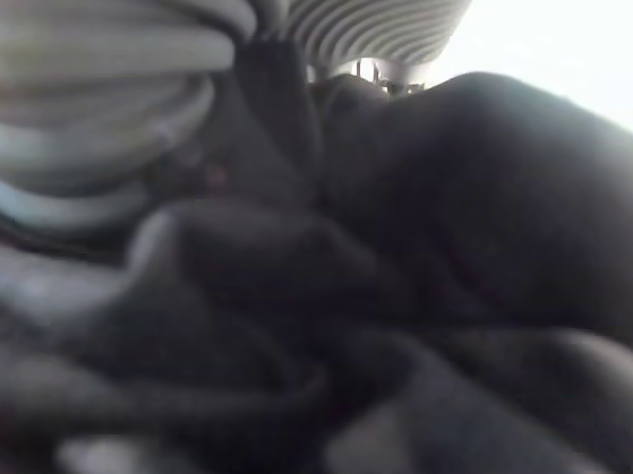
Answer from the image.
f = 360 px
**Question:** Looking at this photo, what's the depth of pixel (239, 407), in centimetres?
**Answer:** 7.1 centimetres

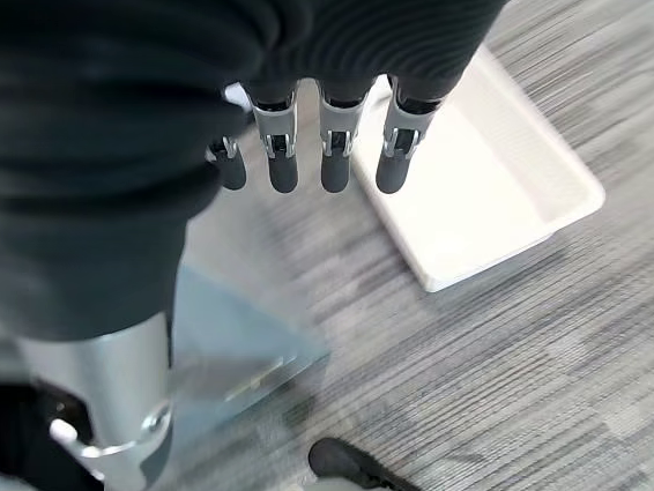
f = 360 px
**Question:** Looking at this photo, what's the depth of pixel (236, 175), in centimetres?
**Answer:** 16.0 centimetres

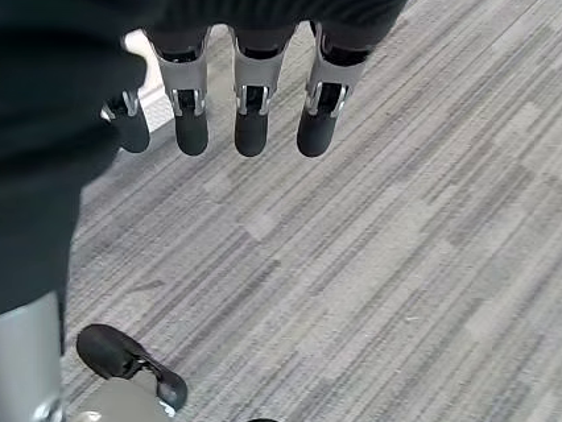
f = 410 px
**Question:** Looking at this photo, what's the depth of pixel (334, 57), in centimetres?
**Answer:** 13.4 centimetres

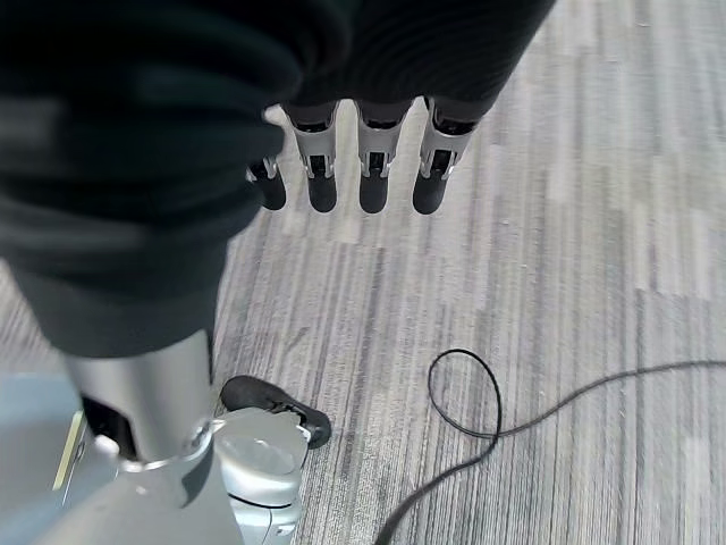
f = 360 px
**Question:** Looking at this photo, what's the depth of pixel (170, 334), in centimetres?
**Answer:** 6.2 centimetres

